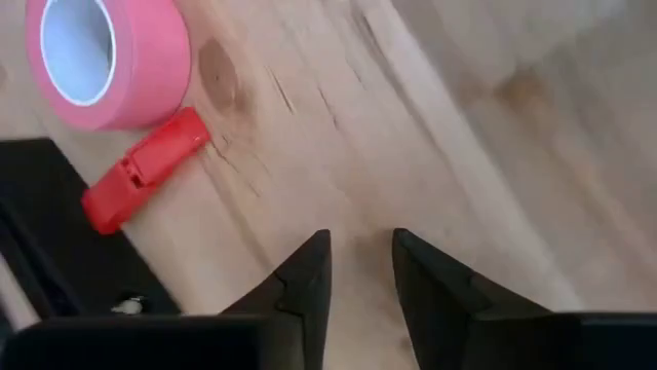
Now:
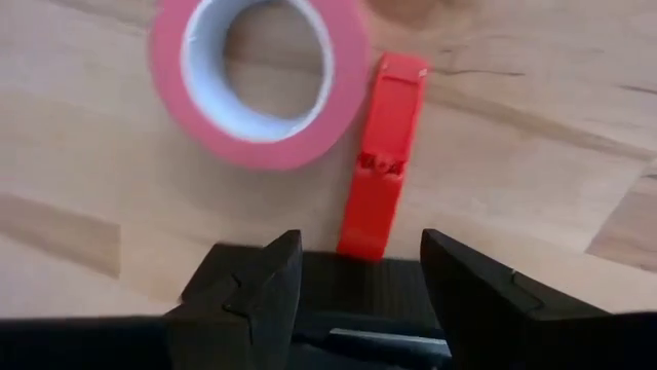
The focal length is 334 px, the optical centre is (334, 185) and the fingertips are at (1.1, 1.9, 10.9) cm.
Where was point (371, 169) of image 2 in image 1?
[123, 168]
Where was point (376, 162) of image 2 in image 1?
[127, 167]
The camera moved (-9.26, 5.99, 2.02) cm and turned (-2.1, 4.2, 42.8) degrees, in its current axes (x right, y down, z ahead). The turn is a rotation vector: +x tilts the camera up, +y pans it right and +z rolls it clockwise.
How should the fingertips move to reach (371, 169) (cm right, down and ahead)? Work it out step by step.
Match in image 1: (123, 168)
Lens distortion: small
Corrected for the turn = (123, 168) rotated by (2.1, -4.2, -42.8) degrees = (134, 319)
Shift in x = 134 - 371 = -237 px
Pixels from centre = 134 - 334 = -200 px
Depth = (focal length × move right - pixels from centre × move ahead) / shift = (334 × (-9.26) - (-200) × 2.02) / (-237) = (-3092.84 - (-404)) / (-237) = -2688.84 / (-237) = 11.3 cm
Right of the camera = (x - centre x) × depth / focal length = (371 - 334) × 11.3 / 334 = 1.3 cm
Down from the camera = (y - centre y) × depth / focal length = (169 - 185) × 11.3 / 334 = -0.5 cm
Offset = (right, down, depth) - fingertips = (1.3, -0.5, 11.3) - (1.1, 1.9, 10.9) = (0.2, -2.4, 0.4) cm
Between the fingers? no
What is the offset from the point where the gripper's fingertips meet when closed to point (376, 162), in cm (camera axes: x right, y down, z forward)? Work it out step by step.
Match in image 1: (127, 167)
Lens distortion: small
Corrected for the turn = (127, 167) rotated by (2.1, -4.2, -42.8) degrees = (136, 315)
Shift in x = 136 - 376 = -240 px
Pixels from centre = 136 - 334 = -198 px
Depth = (focal length × move right - pixels from centre × move ahead) / shift = (334 × (-9.26) - (-198) × 2.02) / (-240) = (-3092.84 - (-399.96)) / (-240) = -2692.88 / (-240) = 11.2 cm
Right of the camera = (x - centre x) × depth / focal length = (376 - 334) × 11.2 / 334 = 1.4 cm
Down from the camera = (y - centre y) × depth / focal length = (162 - 185) × 11.2 / 334 = -0.8 cm
Offset = (right, down, depth) - fingertips = (1.4, -0.8, 11.2) - (1.1, 1.9, 10.9) = (0.3, -2.7, 0.3) cm
Between the fingers? no
